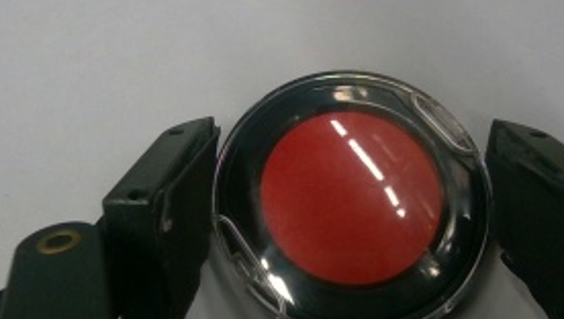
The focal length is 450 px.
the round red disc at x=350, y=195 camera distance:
8 centimeters.
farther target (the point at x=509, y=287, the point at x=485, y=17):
The point at x=485, y=17.
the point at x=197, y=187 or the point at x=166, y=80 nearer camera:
The point at x=197, y=187.
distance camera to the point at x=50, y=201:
11 centimeters.
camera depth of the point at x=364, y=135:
9 centimeters.
